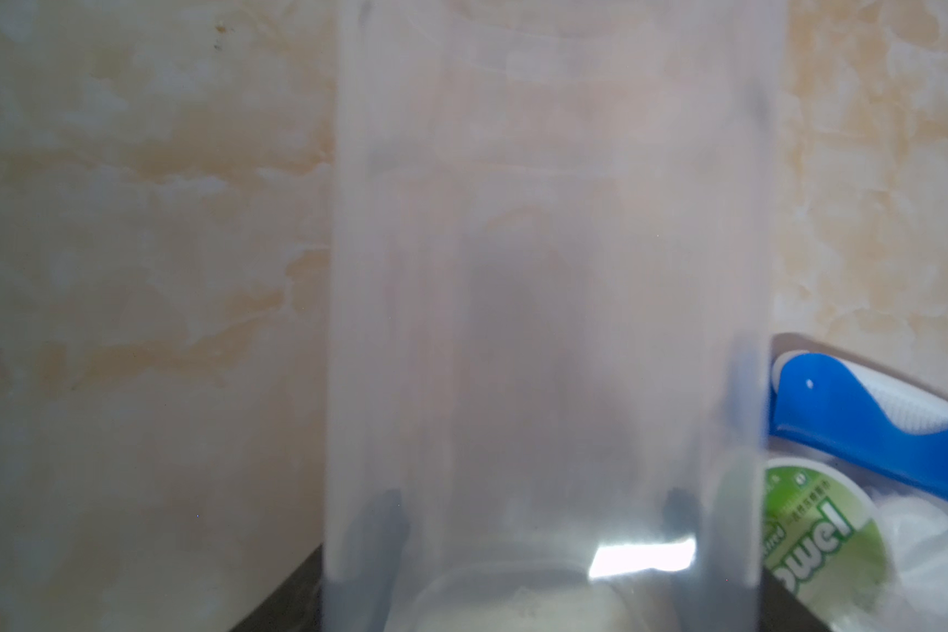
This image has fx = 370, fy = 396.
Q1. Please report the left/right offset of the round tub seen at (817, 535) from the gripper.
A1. right: 0.075 m

